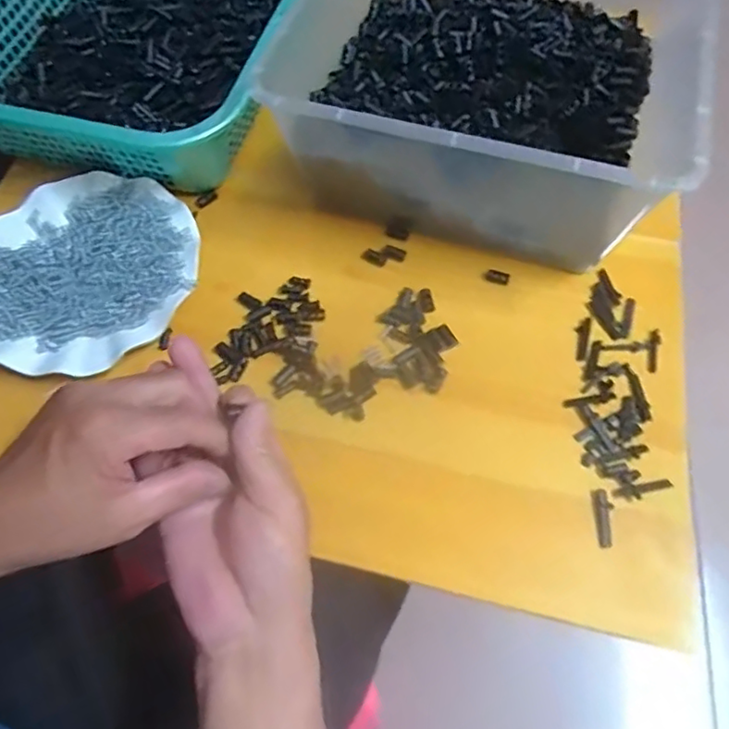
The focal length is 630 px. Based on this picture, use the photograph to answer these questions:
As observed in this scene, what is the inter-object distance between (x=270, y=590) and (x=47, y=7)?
58.9 cm

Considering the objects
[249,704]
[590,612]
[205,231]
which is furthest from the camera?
[205,231]

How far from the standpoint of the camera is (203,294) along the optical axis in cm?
50.2

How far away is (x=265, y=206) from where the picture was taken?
21.06 inches

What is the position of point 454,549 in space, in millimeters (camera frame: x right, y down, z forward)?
(58, 116, 423)

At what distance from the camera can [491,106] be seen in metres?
0.52

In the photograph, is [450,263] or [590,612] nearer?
[590,612]

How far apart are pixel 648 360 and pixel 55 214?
1.596ft

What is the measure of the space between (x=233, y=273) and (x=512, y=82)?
0.951 ft

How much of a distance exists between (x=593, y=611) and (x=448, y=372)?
17.3cm

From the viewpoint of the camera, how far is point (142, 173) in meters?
0.51

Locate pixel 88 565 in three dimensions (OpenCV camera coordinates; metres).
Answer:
(-0.230, 0.165, 0.542)

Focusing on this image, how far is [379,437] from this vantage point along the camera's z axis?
17.69 inches

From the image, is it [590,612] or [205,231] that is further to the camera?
[205,231]

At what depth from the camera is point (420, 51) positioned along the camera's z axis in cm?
53.3

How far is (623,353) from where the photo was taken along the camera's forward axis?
47.0 centimetres

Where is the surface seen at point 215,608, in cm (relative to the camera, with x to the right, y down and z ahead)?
(-7.5, 12.0, 32.9)

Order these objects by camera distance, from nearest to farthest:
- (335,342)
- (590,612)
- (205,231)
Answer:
1. (590,612)
2. (335,342)
3. (205,231)

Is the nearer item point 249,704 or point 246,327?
point 249,704

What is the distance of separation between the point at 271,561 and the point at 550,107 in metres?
0.42

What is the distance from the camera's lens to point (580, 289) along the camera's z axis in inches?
19.48

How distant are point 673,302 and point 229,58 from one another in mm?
436

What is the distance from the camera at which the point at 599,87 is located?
0.51 metres
